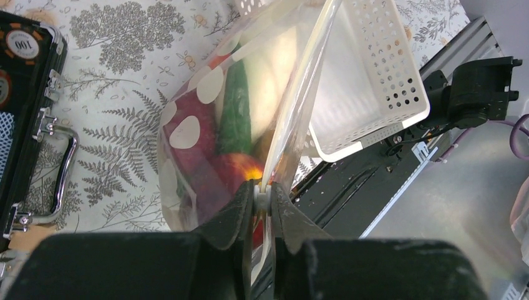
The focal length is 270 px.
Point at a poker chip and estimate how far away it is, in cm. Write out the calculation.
Position in the image: (23, 45)
Endpoints: (14, 58), (24, 25)
Size in pixels = √((24 - 14)² + (58 - 25)²) = 34 px
Physical size ≈ 3.7 cm
Distance = focal length · physical size / size in pixels = 270 · 3.7 / 34 = 29.4 cm
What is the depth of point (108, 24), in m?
0.32
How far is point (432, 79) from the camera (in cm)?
50.8
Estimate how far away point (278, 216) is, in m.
0.09
